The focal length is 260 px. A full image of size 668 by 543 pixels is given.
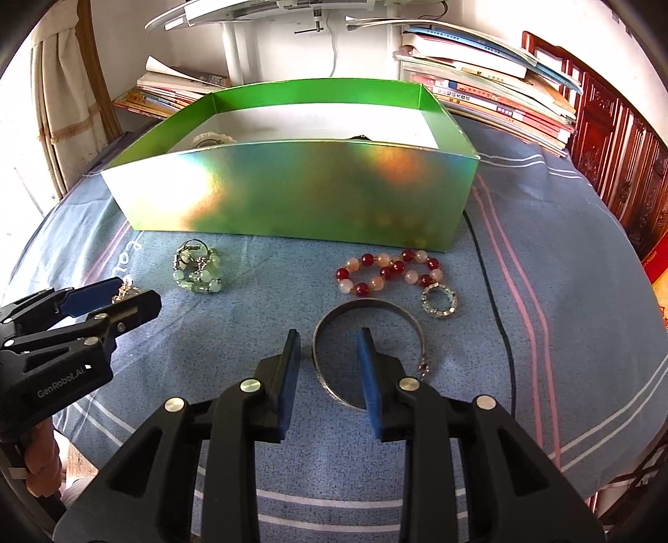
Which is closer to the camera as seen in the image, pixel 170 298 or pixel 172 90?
pixel 170 298

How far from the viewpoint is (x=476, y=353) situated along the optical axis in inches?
4.64

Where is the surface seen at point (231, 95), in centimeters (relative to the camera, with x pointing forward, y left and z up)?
(25.9, 12.8, 23.0)

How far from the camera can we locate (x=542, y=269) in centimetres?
14.8

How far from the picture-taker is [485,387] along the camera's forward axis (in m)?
0.106

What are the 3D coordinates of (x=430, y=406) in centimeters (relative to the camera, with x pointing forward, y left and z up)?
(6.5, -3.0, -4.0)

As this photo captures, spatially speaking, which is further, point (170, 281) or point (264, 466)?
point (170, 281)

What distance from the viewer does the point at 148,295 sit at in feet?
0.443

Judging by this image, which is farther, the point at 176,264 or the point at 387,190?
the point at 176,264

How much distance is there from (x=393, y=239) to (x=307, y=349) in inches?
3.39

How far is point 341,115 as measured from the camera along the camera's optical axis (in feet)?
0.891

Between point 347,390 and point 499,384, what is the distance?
0.082 metres

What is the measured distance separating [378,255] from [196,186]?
0.125 meters

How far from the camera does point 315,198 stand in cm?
14.3

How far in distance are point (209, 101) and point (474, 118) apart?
388mm

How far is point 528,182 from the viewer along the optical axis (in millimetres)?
216

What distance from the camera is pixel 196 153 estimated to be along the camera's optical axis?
0.125 metres
